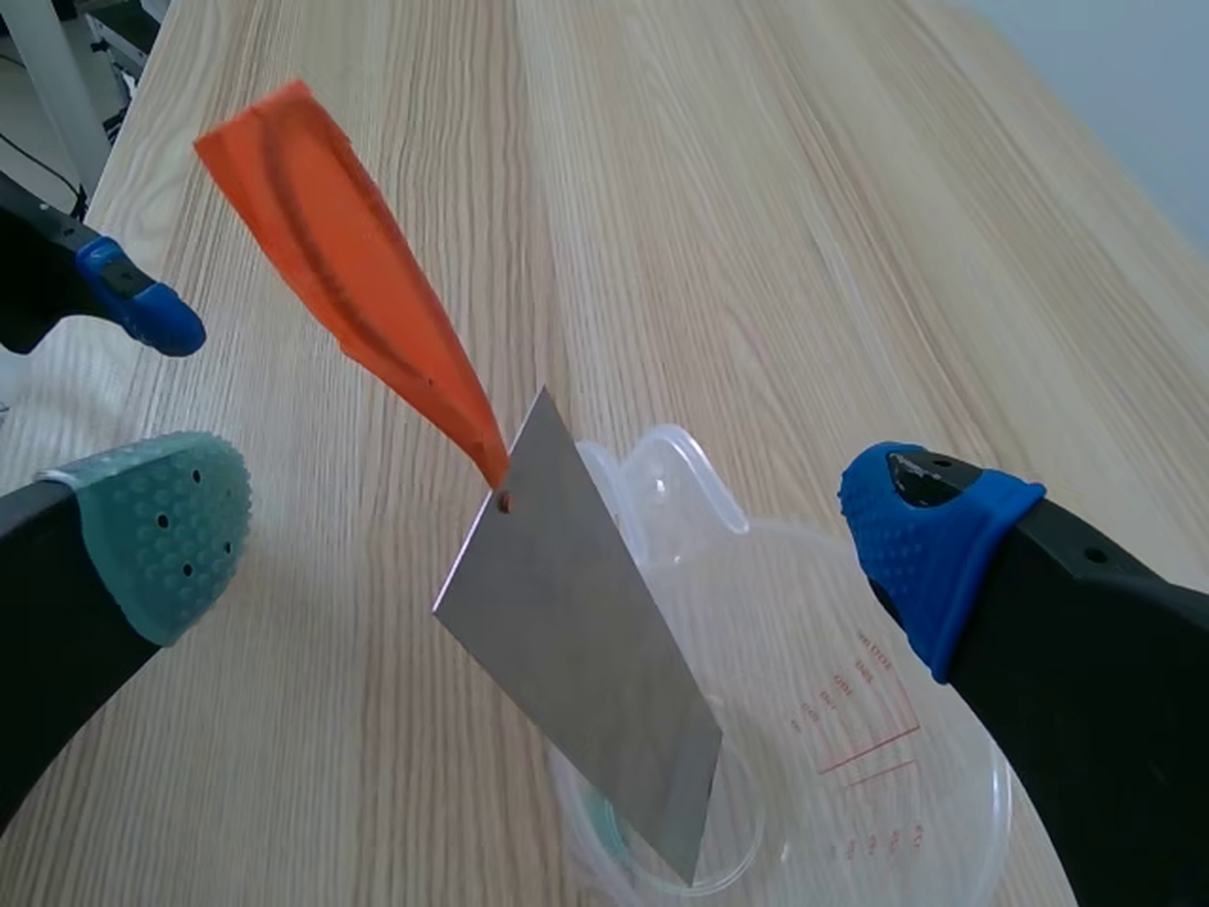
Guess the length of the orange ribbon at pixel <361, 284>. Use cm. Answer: 6.0cm
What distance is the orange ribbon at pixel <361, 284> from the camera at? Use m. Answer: 0.092m
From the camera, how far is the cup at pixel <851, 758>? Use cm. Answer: 19.6cm
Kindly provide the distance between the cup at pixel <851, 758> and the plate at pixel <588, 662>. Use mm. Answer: 94mm
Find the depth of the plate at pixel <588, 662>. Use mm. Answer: 145mm
